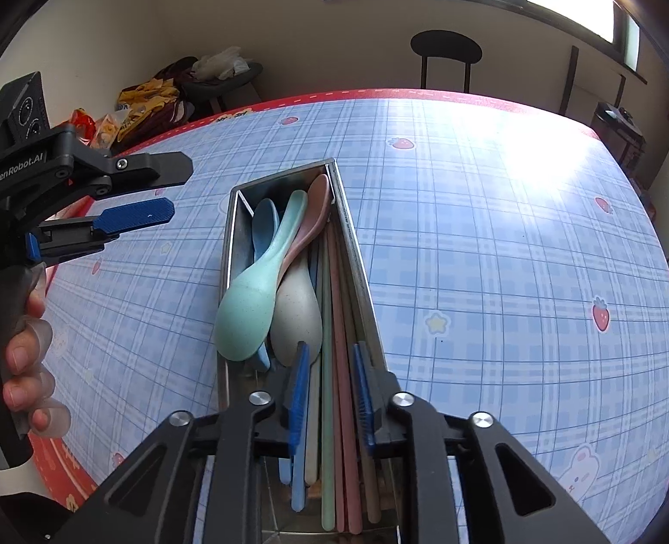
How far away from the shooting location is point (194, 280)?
0.224 meters

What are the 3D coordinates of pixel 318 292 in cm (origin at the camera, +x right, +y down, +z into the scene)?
(-1.1, 1.4, 18.5)

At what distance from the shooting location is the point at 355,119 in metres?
0.312

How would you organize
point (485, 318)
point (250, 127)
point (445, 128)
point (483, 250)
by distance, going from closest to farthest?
point (485, 318) < point (483, 250) < point (445, 128) < point (250, 127)

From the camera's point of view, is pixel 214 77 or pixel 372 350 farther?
pixel 214 77

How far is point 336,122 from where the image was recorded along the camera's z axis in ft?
1.034

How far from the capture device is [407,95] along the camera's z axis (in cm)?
33.6

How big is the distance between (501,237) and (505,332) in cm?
8.2

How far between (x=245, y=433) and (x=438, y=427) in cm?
5.4

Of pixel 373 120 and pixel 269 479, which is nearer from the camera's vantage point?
pixel 269 479

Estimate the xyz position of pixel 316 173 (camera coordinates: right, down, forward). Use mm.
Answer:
(-15, -83, 213)

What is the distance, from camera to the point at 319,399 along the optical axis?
0.493 feet

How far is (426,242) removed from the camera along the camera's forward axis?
0.200 meters

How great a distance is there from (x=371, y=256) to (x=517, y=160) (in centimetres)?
21.9

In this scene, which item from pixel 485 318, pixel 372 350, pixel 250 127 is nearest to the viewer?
pixel 372 350

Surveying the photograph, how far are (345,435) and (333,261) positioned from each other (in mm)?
119

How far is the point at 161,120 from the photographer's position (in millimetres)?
598

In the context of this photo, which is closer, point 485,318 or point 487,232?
point 485,318

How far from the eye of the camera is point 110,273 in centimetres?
26.3

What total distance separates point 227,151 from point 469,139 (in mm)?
323

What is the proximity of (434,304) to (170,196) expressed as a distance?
0.354m

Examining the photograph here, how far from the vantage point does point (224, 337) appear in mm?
138

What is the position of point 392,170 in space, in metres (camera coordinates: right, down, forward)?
(0.058, -0.102, 0.247)
